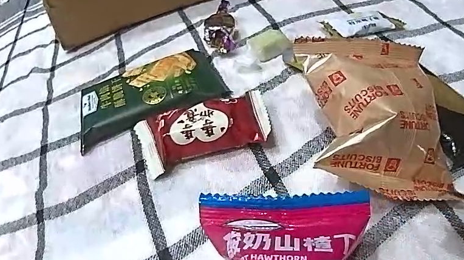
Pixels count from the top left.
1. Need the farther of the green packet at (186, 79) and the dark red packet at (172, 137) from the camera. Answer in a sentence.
The farther one is the green packet.
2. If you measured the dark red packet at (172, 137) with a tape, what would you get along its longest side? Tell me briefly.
around 0.064 m
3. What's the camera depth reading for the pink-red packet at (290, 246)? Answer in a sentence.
The camera is 0.110 m from the pink-red packet at (290, 246).
